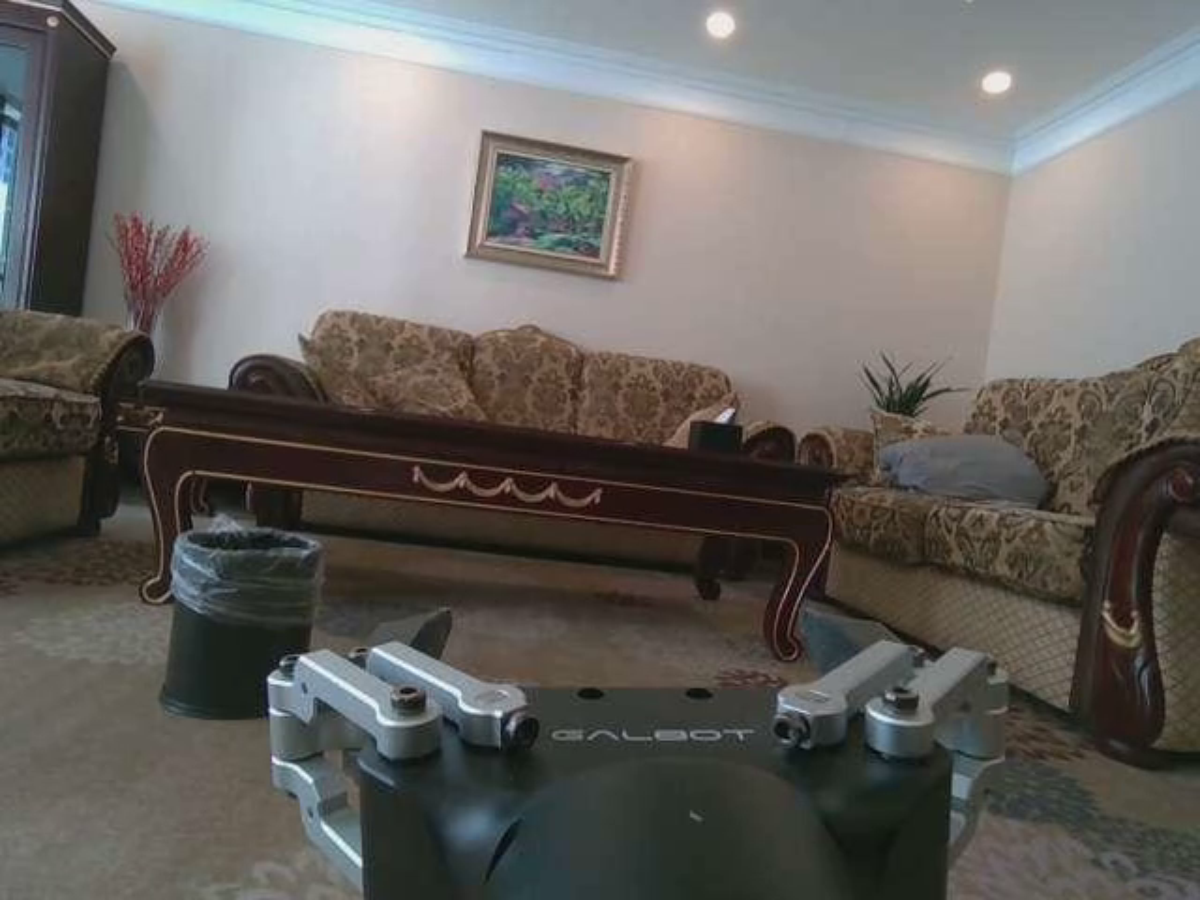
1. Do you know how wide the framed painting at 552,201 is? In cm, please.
78.2 cm
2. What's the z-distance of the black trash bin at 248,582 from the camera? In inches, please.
44.3 in
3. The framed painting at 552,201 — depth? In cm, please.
380.3 cm
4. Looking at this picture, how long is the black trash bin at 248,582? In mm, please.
329 mm
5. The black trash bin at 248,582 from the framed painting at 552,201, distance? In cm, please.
309.2 cm
